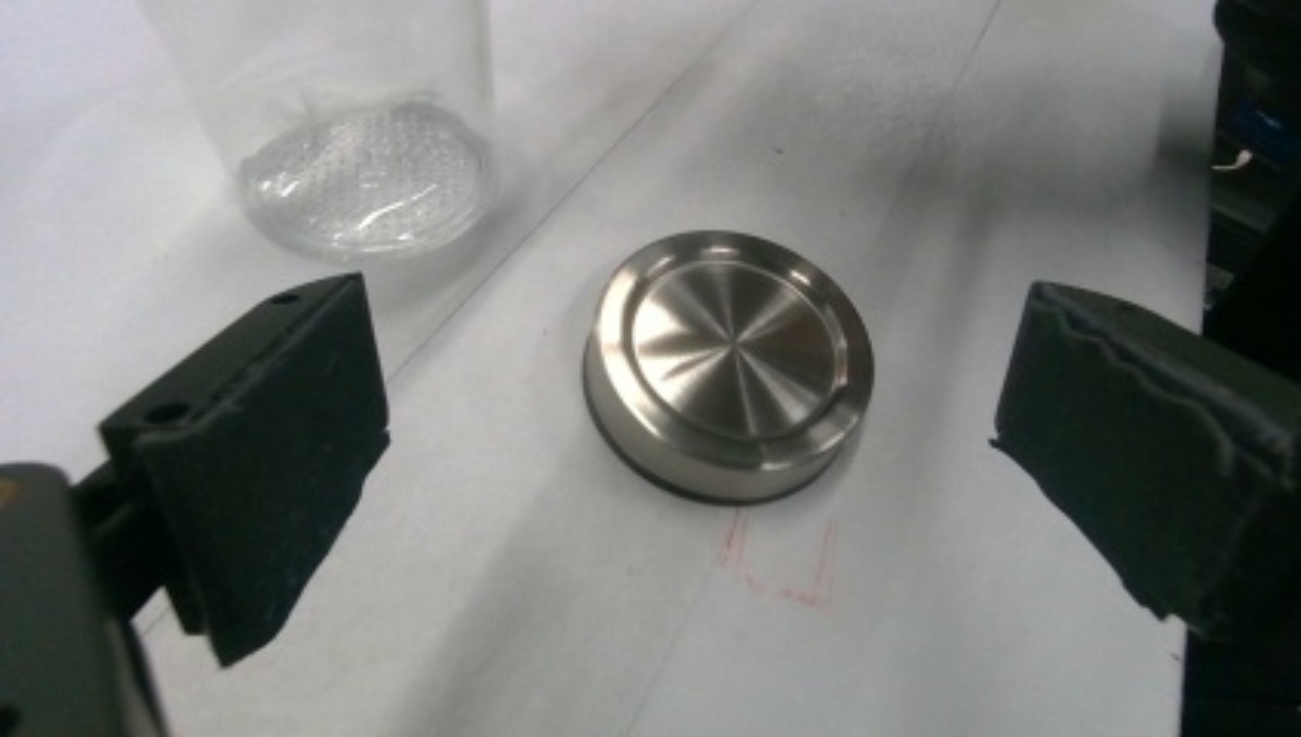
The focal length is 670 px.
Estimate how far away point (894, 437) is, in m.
0.18
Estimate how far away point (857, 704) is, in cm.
14.0
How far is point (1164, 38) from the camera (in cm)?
32.2
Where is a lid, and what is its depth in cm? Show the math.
Pixel: (728, 360)
Endpoints: (589, 333), (866, 402)
Apparent span = sqrt((866 - 589)^2 + (402 - 333)^2) = 285 px
Actual span: about 6.9 cm
Distance = focal length * actual span / apparent span = 670 * 6.9 / 285 = 16.2 cm
